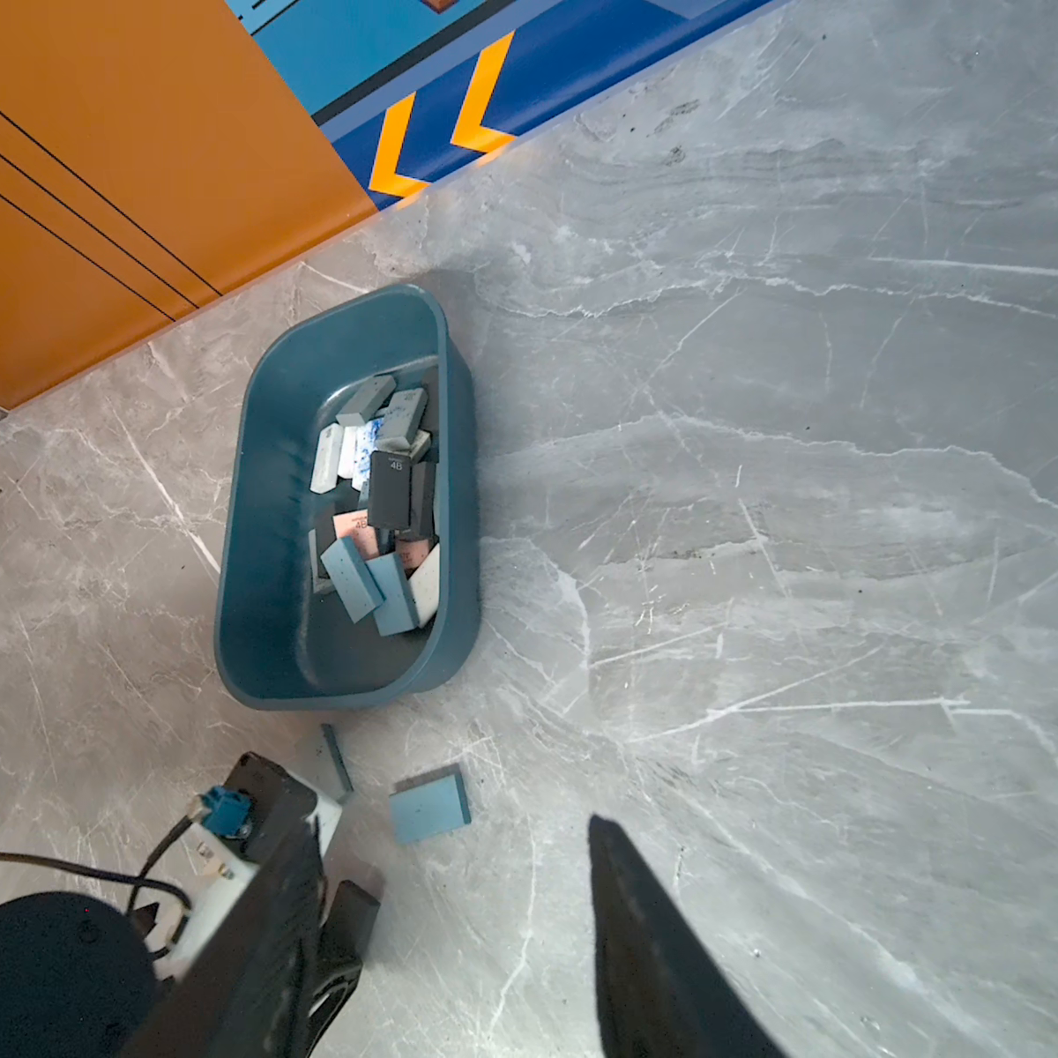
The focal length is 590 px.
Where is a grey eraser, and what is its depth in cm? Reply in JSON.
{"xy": [362, 406], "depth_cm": 41.7}
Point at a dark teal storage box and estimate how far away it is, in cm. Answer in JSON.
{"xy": [298, 659], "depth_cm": 40.2}
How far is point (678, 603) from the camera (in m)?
0.308
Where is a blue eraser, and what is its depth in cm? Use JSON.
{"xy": [428, 809], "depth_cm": 32.7}
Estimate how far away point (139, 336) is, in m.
0.684
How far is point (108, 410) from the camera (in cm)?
63.3
